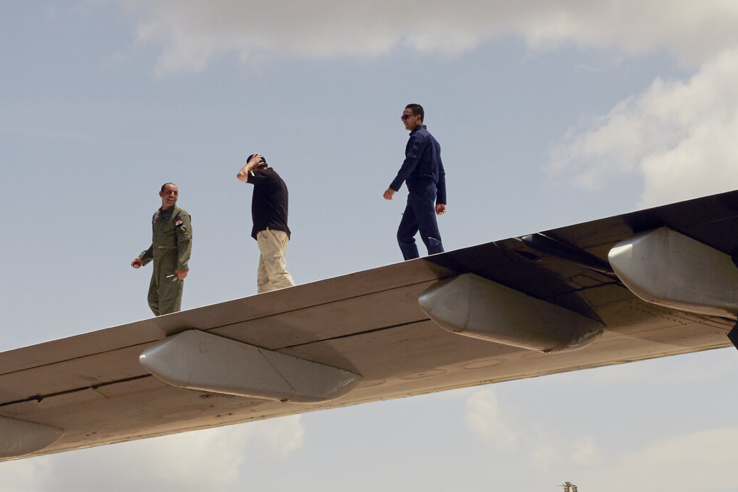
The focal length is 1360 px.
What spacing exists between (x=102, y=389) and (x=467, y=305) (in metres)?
3.50

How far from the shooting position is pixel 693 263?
845 cm

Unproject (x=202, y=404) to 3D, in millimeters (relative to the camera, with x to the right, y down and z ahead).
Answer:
(-1453, 1378, 11732)

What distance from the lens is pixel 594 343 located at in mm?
10809

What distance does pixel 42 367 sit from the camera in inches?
396

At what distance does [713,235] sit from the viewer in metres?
8.43

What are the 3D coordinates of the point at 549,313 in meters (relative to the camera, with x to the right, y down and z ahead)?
(1.27, 0.49, 9.71)

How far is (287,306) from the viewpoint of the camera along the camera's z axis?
907 centimetres

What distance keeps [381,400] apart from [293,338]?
262 centimetres

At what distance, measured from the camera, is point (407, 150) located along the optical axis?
39.5ft

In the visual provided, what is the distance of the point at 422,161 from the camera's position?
11.9 metres

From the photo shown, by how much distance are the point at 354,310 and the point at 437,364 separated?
77.7 inches

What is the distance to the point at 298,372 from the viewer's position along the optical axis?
1042 centimetres

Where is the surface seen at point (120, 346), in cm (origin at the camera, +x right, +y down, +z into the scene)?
(-179, 72, 968)

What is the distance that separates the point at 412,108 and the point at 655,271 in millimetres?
4460

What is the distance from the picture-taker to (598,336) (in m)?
10.4
